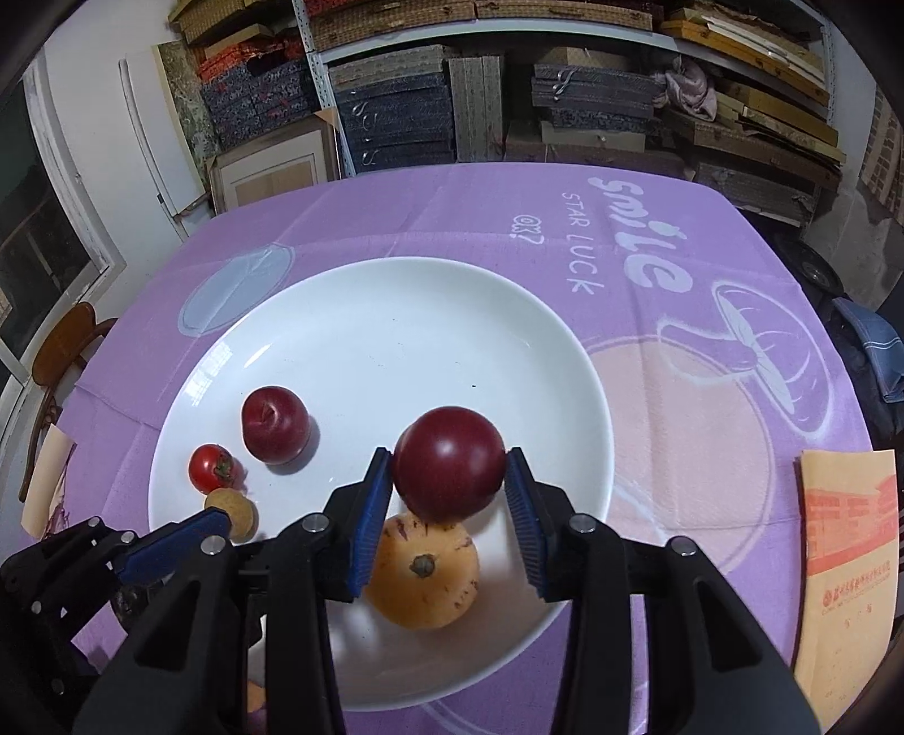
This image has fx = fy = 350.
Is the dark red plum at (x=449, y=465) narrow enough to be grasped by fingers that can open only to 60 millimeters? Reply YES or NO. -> YES.
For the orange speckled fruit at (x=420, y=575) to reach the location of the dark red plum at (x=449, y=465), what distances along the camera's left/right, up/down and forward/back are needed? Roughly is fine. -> Right 10 millimeters; up 41 millimeters; forward 2 millimeters.
